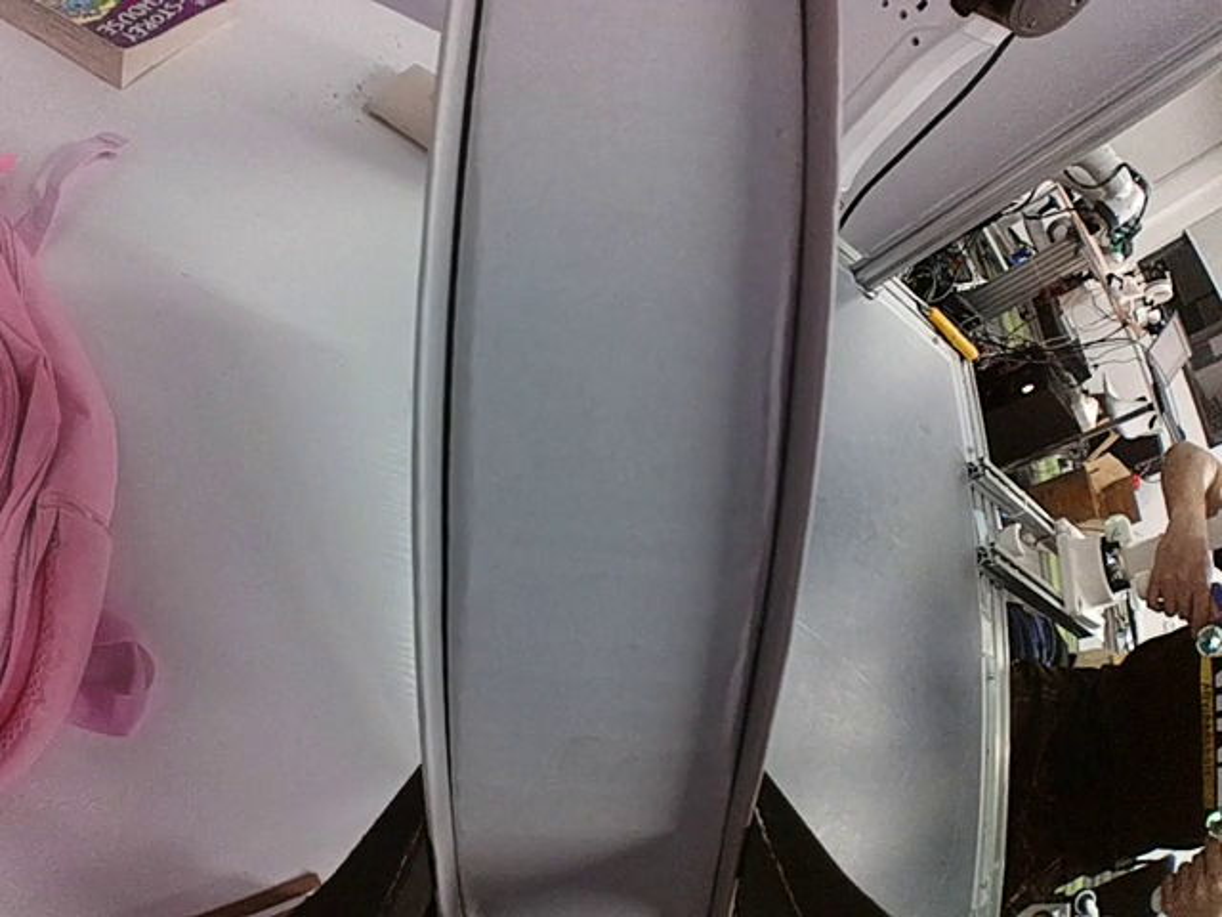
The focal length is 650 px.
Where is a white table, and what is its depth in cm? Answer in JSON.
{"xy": [270, 384], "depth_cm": 33.8}
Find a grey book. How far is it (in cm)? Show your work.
Pixel: (621, 476)
Edge pixels: (417, 446), (812, 465)
Size in pixels = sqrt((812 - 417)**2 + (465 - 446)**2) = 395 px
Physical size ~ 4.3 cm
Distance from the camera = focal length * physical size / size in pixels = 650 * 4.3 / 395 = 7.1 cm
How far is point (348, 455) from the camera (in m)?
0.350
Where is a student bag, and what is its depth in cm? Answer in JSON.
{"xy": [46, 518], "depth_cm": 20.3}
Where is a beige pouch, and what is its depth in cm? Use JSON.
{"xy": [407, 106], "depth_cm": 45.1}
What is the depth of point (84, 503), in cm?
23.2
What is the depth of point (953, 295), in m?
2.642
